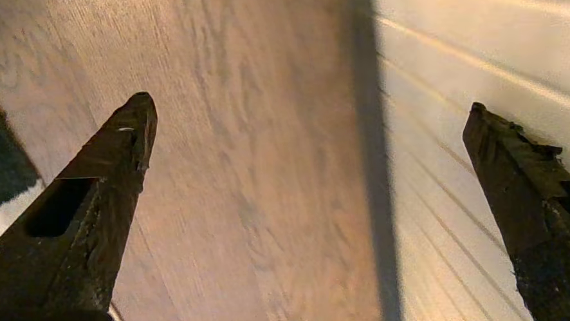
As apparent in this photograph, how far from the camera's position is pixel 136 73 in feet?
1.55

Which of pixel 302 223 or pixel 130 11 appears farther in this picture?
pixel 302 223

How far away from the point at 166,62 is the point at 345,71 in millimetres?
220

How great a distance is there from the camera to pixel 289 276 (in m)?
0.66

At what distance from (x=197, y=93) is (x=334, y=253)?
333 mm

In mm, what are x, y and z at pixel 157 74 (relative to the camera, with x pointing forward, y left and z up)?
(477, 149, 101)

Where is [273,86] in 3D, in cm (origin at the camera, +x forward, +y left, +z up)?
(51.3, 1.4, 9.2)

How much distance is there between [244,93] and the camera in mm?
510

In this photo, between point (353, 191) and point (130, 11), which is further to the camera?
point (353, 191)

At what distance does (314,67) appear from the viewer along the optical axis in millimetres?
511

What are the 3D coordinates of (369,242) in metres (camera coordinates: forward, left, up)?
(0.666, -0.133, -0.129)

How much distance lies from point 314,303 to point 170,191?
0.32 meters

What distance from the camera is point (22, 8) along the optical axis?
16.09 inches

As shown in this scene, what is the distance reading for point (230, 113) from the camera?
1.696 ft

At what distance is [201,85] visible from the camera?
1.620 feet

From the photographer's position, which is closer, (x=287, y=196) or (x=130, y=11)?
(x=130, y=11)

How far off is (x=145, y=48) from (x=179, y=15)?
5.4 cm

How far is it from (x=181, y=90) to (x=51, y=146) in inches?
6.46

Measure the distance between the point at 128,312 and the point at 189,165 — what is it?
0.824ft

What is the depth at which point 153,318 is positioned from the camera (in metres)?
0.62

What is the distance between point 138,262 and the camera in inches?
22.56
